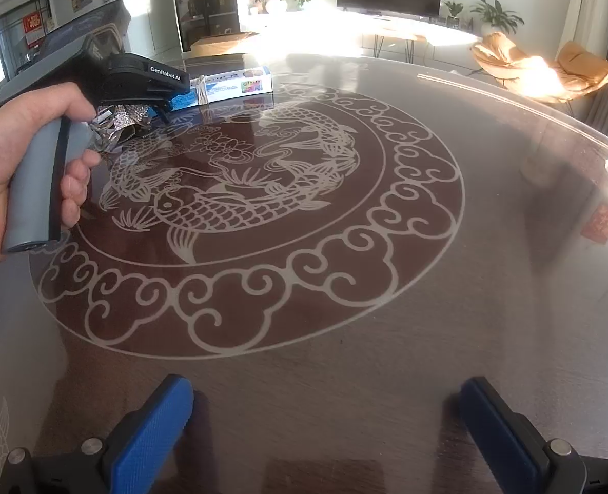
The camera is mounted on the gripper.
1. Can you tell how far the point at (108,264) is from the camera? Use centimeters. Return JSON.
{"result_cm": 16.1}
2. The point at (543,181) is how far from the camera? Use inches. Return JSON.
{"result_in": 8.1}
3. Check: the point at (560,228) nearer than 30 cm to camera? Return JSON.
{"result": true}
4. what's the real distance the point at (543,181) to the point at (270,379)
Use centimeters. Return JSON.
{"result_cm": 25.5}
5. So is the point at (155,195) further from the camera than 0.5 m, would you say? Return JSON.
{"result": false}
